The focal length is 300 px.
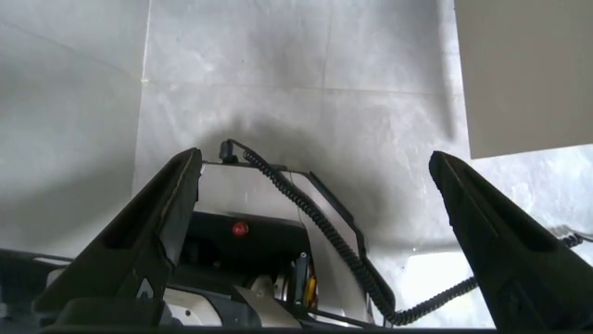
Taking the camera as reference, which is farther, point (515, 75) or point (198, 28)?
point (198, 28)

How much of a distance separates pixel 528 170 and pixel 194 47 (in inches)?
36.23

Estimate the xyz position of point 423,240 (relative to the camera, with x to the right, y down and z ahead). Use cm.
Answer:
(30.7, 17.7, 72.4)

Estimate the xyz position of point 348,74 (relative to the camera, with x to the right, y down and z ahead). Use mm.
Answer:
(137, -234, 778)

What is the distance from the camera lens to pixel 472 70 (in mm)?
524

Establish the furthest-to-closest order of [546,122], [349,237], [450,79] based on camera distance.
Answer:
[450,79]
[349,237]
[546,122]

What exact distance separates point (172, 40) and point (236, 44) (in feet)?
0.70

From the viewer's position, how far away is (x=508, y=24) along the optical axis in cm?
39.9

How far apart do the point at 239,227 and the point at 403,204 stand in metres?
0.40

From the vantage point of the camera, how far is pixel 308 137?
31.58 inches

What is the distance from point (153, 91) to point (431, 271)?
924 millimetres

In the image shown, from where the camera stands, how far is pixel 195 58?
0.90 meters

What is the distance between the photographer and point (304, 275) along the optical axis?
54.9 centimetres

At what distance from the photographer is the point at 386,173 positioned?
0.75m

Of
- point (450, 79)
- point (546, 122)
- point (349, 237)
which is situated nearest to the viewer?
point (546, 122)

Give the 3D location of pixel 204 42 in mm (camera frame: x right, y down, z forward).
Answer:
(-266, -364, 891)

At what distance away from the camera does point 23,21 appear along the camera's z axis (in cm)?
62.5

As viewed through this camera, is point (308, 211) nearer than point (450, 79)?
Yes

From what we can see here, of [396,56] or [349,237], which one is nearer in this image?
[349,237]

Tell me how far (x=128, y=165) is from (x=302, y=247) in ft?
2.18

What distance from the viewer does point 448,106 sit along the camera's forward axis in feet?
2.34

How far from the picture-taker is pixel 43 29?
2.162 feet

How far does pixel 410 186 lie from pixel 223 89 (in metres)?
0.57
